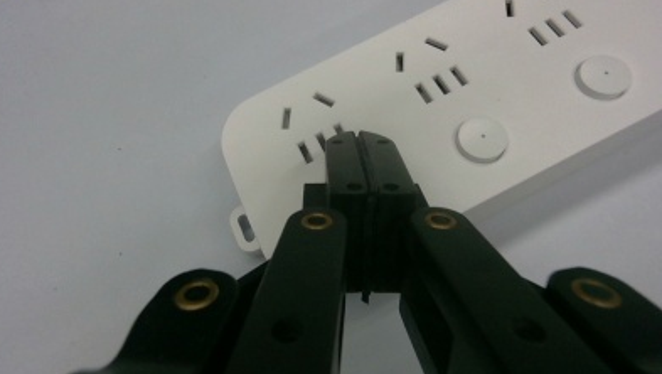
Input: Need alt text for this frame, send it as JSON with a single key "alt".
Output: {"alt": "Black robot gripper with closed fingers over a white power strip on a pale surface"}
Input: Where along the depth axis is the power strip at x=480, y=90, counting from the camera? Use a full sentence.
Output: The power strip at x=480, y=90 appears at a camera distance of 114 mm.
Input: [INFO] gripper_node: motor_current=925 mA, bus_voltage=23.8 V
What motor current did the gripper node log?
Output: The gripper node logged a motor current of 925 mA.
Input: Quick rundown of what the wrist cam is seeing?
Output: A black gripper with its fingers together reaches in from the bottom of the frame, over a white panel with slots and round discs that looks like a power strip. The panel lies at an angle on a plain pale surface. Brass-coloured rings show at the gripper's joints.
